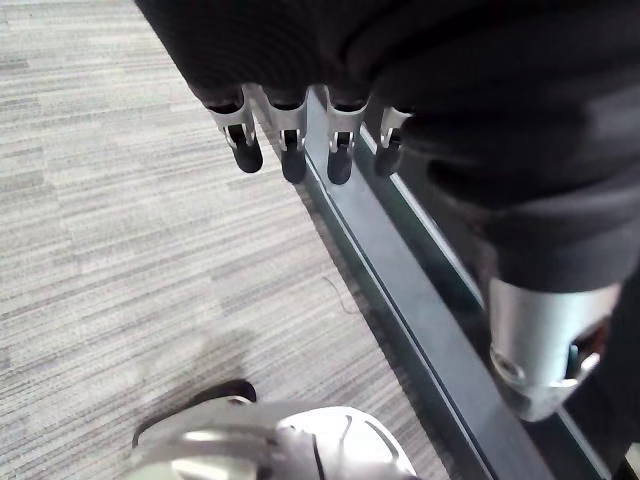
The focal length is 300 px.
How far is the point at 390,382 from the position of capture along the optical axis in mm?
627

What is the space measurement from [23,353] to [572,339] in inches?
26.87

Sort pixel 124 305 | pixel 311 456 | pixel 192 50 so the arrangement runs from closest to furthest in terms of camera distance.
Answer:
pixel 192 50 < pixel 311 456 < pixel 124 305

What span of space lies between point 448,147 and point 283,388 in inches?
22.79

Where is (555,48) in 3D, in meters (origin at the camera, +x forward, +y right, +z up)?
(0.044, 0.033, 0.029)

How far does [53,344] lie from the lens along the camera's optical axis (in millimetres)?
486

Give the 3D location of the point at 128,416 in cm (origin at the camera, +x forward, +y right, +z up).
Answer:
(48.3, -31.8, -26.6)

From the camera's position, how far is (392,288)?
566 millimetres

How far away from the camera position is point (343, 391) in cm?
59.5

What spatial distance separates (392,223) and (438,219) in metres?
0.12

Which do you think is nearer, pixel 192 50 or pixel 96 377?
pixel 192 50

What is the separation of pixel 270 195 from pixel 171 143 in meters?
0.25

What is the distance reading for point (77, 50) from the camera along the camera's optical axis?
0.71 meters

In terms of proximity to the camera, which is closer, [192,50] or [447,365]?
[192,50]

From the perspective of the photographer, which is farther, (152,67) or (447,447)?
(152,67)

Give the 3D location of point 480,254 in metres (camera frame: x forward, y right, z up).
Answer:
(0.079, 0.039, -0.001)

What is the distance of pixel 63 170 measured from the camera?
59.1 cm

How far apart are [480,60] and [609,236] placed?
0.142 feet

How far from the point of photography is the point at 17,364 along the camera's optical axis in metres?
0.46

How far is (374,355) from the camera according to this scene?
640 mm

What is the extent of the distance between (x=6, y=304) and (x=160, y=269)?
0.23m

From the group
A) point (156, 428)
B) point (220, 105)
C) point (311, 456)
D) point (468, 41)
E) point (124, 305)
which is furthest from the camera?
point (124, 305)

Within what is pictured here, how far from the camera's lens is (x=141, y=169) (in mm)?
639
